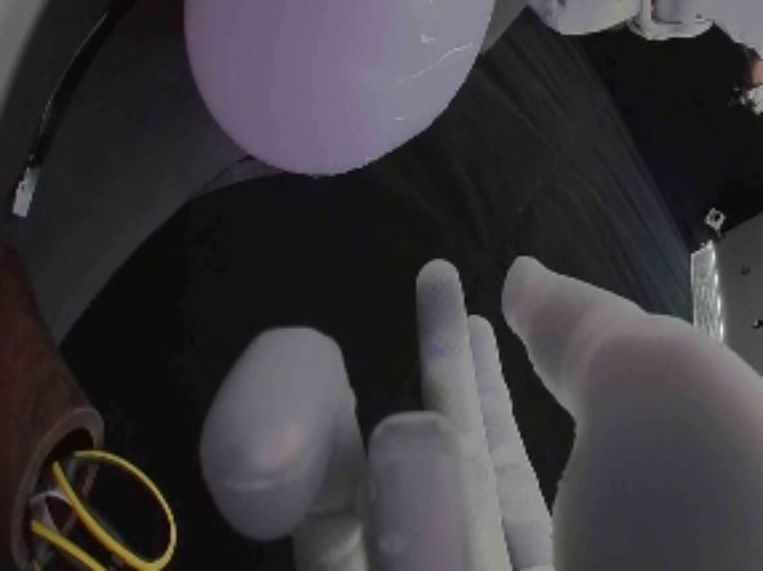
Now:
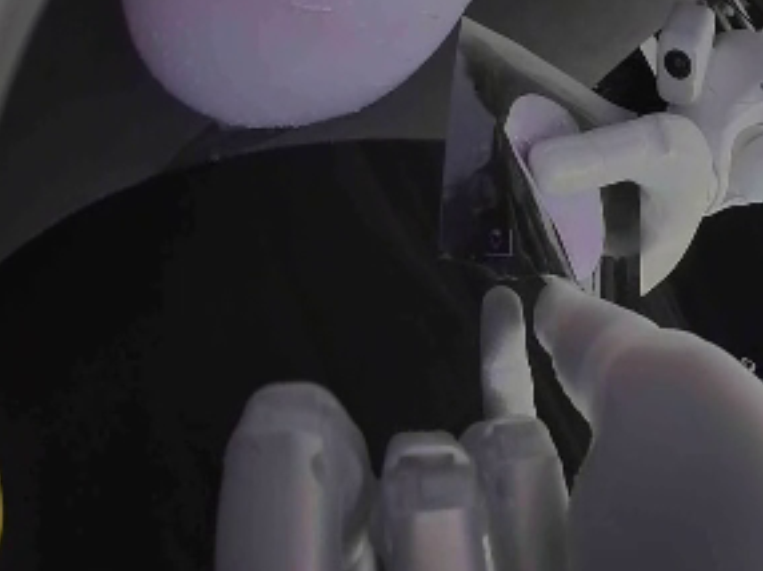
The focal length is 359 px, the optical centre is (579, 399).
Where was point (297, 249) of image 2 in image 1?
[283, 201]
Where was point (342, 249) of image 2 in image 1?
[323, 187]
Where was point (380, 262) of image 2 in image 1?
[359, 188]
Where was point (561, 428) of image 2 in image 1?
hidden
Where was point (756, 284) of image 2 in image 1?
[720, 135]
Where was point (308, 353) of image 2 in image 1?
[314, 292]
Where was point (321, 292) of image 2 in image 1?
[313, 233]
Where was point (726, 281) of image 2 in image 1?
[690, 134]
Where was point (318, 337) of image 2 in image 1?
[320, 274]
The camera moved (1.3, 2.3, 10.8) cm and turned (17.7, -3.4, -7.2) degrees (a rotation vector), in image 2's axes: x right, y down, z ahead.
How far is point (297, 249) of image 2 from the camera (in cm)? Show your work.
Same point in image 1: (283, 201)
Lens distortion: too large to triangulate
Depth by eye: about 52.5 cm
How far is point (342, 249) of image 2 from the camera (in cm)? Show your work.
Same point in image 1: (323, 187)
Lens distortion: too large to triangulate
Depth by eye: about 61.2 cm
